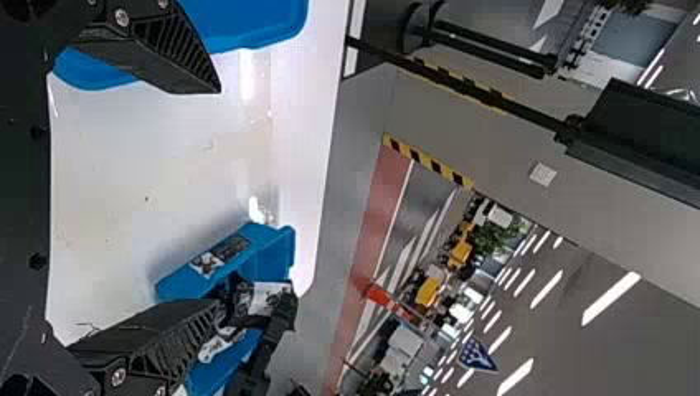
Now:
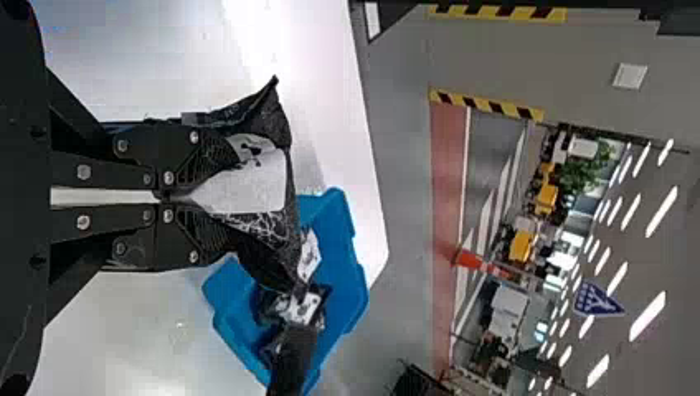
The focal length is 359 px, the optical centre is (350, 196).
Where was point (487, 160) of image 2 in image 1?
[418, 208]
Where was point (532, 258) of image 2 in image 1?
[435, 305]
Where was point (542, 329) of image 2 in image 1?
[428, 373]
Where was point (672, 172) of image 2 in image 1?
[562, 257]
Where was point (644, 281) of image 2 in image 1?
[520, 346]
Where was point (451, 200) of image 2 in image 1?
[377, 236]
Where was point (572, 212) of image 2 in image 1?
[478, 270]
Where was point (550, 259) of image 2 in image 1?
[450, 310]
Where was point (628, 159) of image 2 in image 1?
[533, 236]
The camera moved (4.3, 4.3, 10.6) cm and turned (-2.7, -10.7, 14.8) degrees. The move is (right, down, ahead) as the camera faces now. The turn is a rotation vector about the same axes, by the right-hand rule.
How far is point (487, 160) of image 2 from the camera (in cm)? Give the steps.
Match in image 1: (418, 208)
Lens distortion: small
With the camera's turn undone = (418, 208) rotated by (2.7, 10.7, -14.8) degrees = (489, 164)
Parallax in y = 164 - 160 = 4 px, too small to triangulate
Depth by eye ≈ 478.3 cm
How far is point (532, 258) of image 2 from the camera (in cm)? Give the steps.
Match in image 1: (435, 305)
Lens distortion: small
With the camera's turn undone = (435, 305) rotated by (2.7, 10.7, -14.8) degrees = (533, 258)
Parallax in x = 533 - 532 = 1 px, too small to triangulate
Depth by eye ≈ 781.0 cm
